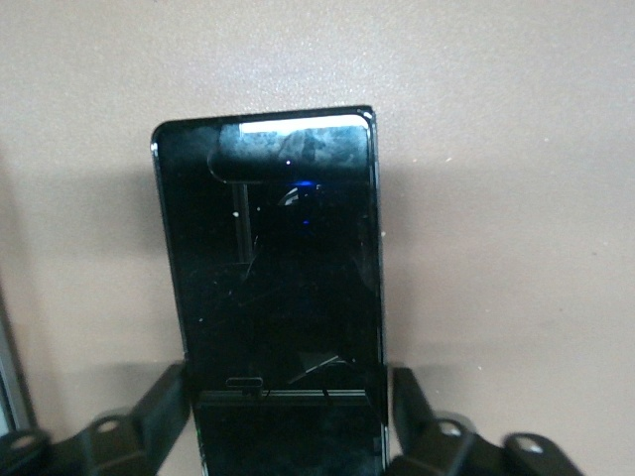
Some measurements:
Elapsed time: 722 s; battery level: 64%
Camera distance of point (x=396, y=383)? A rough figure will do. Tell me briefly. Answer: From the lens, point (x=396, y=383) is about 5 inches away.
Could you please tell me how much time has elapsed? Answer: 722 s
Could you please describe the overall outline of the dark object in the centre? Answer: Rectangular with rounded corners
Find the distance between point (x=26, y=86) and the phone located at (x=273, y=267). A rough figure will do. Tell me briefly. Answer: The distance separating point (x=26, y=86) and the phone located at (x=273, y=267) is roughly 4 inches.
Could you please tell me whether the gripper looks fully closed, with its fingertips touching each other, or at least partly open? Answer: At least partly open
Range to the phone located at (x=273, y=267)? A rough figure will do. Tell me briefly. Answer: The distance from the camera to the phone located at (x=273, y=267) is 5 inches.
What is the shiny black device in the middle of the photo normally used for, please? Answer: Making calls and using apps
